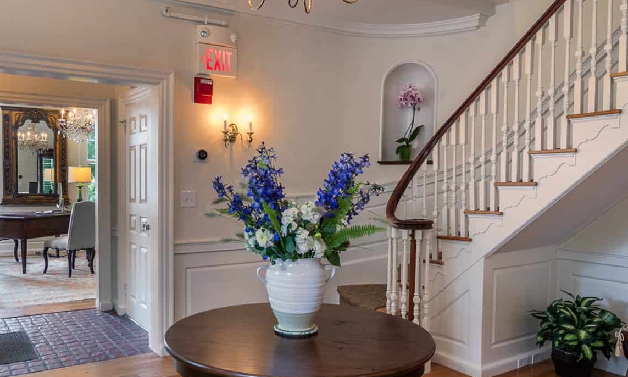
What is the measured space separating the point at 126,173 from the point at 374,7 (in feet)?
8.55

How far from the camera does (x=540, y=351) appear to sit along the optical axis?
4.13 meters

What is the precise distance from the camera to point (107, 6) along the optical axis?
3.67 m

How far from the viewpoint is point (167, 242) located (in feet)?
12.8

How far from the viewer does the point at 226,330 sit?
206 cm

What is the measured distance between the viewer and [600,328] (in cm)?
366

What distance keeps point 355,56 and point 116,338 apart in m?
3.25

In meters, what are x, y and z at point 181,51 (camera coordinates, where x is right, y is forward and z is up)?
(-1.01, 3.99, 1.03)

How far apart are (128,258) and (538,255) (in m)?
3.48

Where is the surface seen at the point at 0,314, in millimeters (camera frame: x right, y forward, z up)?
(-3064, 4954, -1234)

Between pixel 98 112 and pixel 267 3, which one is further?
pixel 98 112

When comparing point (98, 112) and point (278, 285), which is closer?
point (278, 285)

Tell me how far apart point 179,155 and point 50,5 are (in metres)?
1.33

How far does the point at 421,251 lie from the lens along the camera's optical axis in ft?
12.5

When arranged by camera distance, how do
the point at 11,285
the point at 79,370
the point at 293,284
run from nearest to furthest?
the point at 293,284
the point at 79,370
the point at 11,285

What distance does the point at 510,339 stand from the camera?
12.8 feet

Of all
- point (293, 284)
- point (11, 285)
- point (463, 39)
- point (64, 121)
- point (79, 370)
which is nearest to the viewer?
point (293, 284)

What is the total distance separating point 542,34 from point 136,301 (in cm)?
379

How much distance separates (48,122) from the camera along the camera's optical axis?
865cm

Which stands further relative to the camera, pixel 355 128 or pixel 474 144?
pixel 355 128

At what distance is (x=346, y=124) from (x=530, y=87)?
5.66 feet

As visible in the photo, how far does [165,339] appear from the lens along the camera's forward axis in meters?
1.95

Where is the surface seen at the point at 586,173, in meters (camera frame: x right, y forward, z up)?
(1.52, 3.12, 0.08)
